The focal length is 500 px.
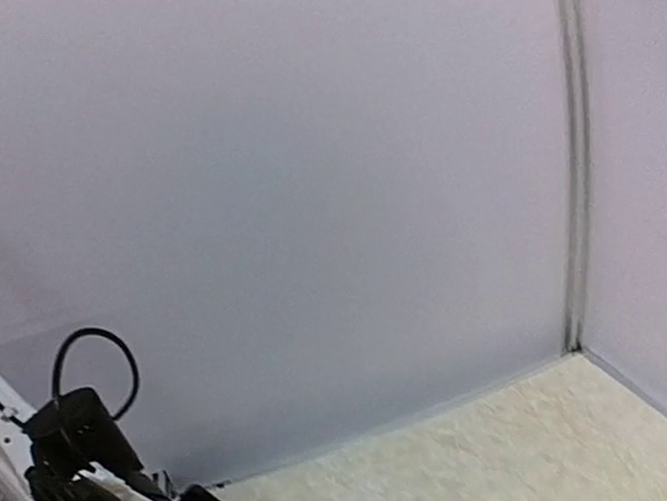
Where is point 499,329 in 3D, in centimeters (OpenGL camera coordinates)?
(27.0, -12.6, -76.4)

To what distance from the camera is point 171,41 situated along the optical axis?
49.8 centimetres

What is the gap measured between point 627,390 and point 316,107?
2.022 ft

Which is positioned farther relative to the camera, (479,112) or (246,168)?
(479,112)

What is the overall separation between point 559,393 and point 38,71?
831mm

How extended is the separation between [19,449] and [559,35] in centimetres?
82.8

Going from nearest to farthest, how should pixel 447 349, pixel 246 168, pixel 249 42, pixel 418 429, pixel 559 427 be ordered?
pixel 249 42, pixel 246 168, pixel 559 427, pixel 418 429, pixel 447 349

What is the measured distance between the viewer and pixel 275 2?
0.518 metres

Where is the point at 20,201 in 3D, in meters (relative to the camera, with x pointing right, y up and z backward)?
(-0.365, 0.061, -0.497)

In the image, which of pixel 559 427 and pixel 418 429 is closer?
pixel 559 427

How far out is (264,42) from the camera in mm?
530

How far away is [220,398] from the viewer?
0.648 meters

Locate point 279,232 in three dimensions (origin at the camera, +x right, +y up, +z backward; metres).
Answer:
(-0.066, 0.022, -0.607)

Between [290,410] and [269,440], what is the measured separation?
0.200 ft

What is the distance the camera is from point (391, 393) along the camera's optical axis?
733mm

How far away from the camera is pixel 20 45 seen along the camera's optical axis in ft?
1.460

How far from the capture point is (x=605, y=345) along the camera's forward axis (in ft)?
2.394

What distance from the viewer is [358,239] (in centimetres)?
64.0

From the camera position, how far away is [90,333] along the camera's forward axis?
0.566 m

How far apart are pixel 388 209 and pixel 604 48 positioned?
15.37 inches

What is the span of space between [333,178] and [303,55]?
0.155 metres

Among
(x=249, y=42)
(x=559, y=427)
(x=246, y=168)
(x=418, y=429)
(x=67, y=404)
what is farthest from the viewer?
(x=418, y=429)
